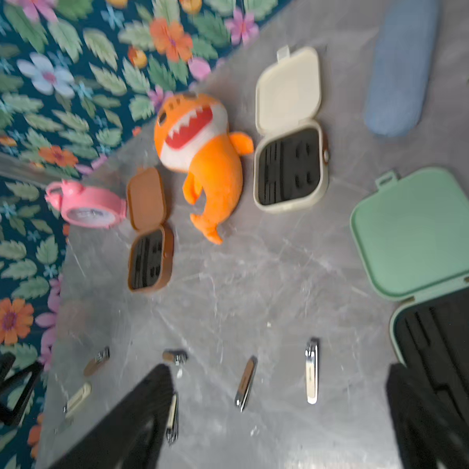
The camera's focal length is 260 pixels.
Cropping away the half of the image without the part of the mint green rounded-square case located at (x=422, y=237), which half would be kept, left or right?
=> right
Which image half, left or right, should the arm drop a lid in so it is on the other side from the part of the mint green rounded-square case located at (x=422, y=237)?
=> left
